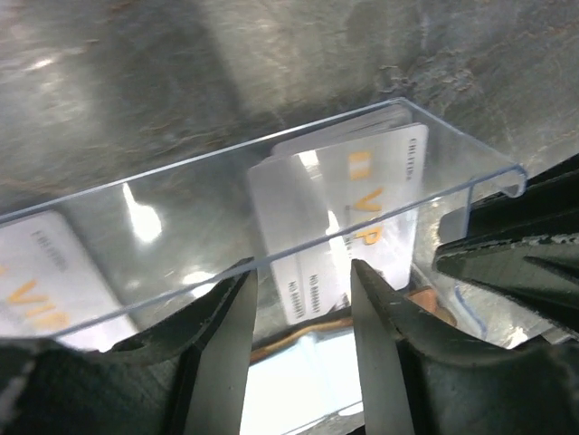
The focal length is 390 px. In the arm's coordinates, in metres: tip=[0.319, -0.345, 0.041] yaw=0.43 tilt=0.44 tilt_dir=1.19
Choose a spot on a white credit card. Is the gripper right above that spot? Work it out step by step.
White credit card: pixel (13, 285)
Spot straight below the gripper: (286, 235)
Error right in the picture ≈ -0.105 m
Error up in the picture ≈ -0.003 m
Picture right, in the arm's axes = (cos(yaw), sin(yaw)) = (cos(0.43), sin(0.43)) = (0.909, 0.417)
Picture up, in the arm's axes = (-sin(yaw), cos(yaw)) = (-0.417, 0.909)
Move = error right * picture right + error up * picture up = -0.105 * (0.909, 0.417) + (-0.003) * (-0.417, 0.909) = (-0.094, -0.047) m
Goal = tip + move = (0.319, -0.345) + (-0.094, -0.047) = (0.225, -0.392) m
Length of the move = sqrt((-0.094)^2 + (-0.047)^2) = 0.105 m
Lined up (within 0.02 m)? 0.105 >= 0.02, so no
